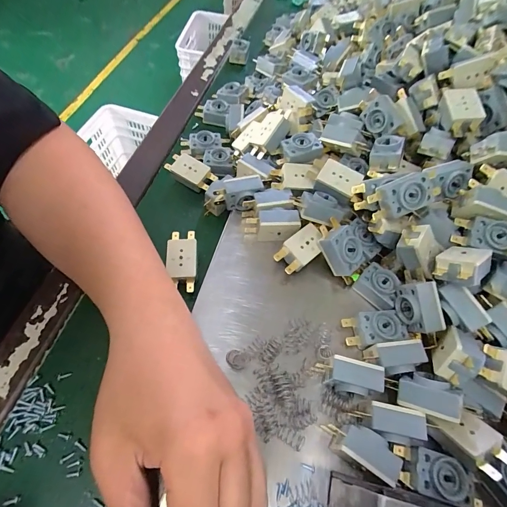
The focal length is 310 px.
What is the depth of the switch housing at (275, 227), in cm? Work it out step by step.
Opposite edges: (242, 224), (301, 224)
Actual size ≈ 5.5 cm
Size in pixels = 301 − 242 = 59 px
Depth = focal length × actual size / size in pixels = 310 × 5.5 / 59 = 28.9 cm
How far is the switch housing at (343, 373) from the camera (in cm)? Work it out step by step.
Opposite edges: (312, 369), (384, 389)
Actual size ≈ 5.4 cm
Size in pixels = √((384 − 312)² + (389 − 369)²) = 75 px
Depth = focal length × actual size / size in pixels = 310 × 5.4 / 75 = 22.3 cm
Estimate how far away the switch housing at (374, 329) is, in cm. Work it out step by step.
Opposite edges: (345, 340), (406, 326)
Actual size ≈ 4.9 cm
Size in pixels = √((406 − 345)² + (340 − 326)²) = 63 px
Depth = focal length × actual size / size in pixels = 310 × 4.9 / 63 = 24.1 cm
